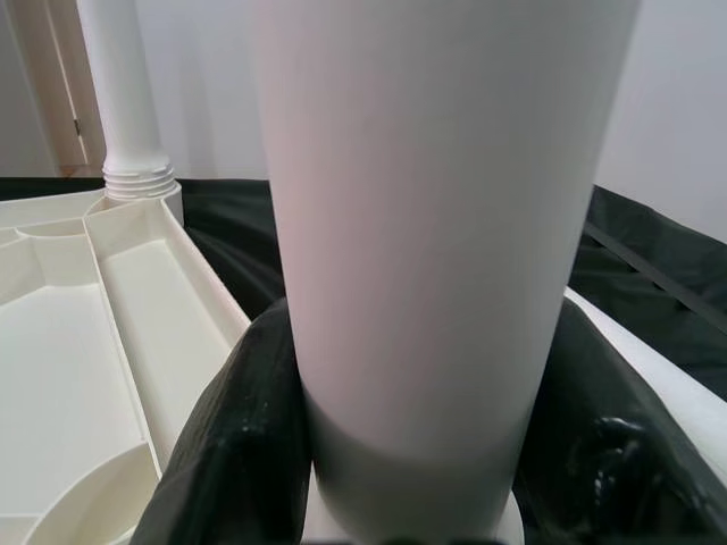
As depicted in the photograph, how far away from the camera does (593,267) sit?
0.368 metres

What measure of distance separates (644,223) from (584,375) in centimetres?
47.2

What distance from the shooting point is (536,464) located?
0.063 meters

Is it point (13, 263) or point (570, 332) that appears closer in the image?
point (570, 332)

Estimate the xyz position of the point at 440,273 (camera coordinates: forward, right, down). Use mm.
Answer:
(51, 8, 1)

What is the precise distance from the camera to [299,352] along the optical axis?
0.205ft

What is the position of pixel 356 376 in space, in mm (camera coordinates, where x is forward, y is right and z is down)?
(56, -1, 13)

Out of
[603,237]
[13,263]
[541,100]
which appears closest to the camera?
[541,100]

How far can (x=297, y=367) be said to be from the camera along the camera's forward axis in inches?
2.56

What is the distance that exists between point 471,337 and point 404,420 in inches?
0.54

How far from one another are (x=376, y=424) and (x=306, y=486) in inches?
0.67

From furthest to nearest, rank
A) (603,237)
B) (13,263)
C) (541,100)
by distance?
(603,237)
(13,263)
(541,100)

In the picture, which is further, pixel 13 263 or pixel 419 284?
pixel 13 263

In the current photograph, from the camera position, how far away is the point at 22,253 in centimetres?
29.1

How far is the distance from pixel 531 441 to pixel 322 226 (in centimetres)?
4.3

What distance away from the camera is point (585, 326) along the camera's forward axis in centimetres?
6.5

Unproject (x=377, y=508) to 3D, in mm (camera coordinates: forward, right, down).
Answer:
(66, 2, 35)

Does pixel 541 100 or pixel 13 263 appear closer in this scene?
pixel 541 100

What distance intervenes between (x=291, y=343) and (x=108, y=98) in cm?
36.0

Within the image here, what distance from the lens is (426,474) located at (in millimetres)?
61

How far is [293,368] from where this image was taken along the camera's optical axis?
6.4 cm

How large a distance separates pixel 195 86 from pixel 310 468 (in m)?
0.578

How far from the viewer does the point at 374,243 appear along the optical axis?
0.051 meters
